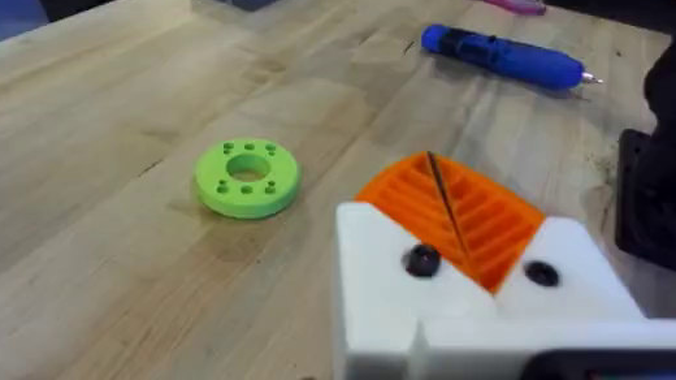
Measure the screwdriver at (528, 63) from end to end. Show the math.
Real size ≈ 24.6 cm
Endpoints: (421, 34), (598, 83)
Size in the image = √((598 − 421)² + (83 − 34)²) = 184 px
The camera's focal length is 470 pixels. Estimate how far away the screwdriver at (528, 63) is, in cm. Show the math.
Depth = focal length × real size / size in the image = 470 × 24.6 / 184 = 62.8 cm
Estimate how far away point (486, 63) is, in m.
0.619
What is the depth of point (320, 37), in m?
0.677
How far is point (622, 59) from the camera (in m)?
0.703
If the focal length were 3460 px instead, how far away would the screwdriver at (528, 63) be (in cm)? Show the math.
Depth = focal length × real size / size in the image = 3460 × 24.6 / 184 = 462.6 cm
